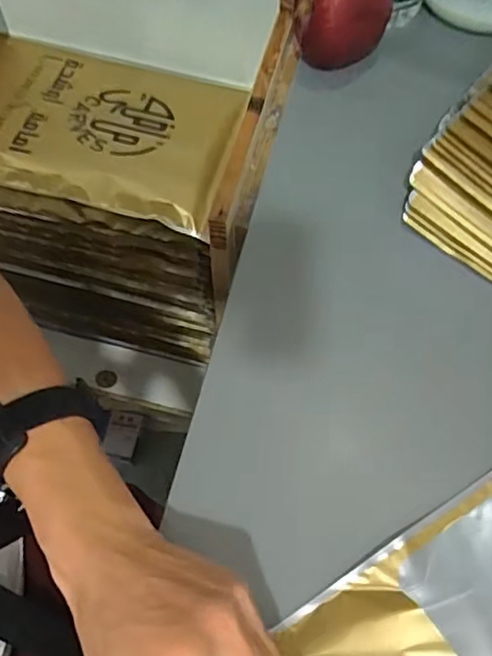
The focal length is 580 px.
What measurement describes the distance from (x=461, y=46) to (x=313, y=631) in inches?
20.79

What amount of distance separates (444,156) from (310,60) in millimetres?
181

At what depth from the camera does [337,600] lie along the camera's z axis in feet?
1.048

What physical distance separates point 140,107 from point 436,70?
317mm

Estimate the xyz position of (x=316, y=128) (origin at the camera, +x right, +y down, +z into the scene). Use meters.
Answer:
(0.064, -0.166, 0.547)

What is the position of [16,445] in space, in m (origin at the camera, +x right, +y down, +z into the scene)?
(-0.123, 0.066, 0.308)

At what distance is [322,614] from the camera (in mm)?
315

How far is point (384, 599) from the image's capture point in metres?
0.315

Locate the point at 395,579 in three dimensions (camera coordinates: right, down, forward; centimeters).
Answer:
(9.0, 15.3, 32.1)

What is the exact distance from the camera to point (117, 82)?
71.7 centimetres

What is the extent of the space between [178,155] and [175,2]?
155mm

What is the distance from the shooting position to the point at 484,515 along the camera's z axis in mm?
347

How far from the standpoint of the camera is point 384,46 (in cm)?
60.2

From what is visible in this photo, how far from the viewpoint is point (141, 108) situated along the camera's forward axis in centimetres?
69.7

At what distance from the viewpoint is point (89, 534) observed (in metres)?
0.288

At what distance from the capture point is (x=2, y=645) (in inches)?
14.85

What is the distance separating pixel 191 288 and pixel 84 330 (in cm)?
22.1
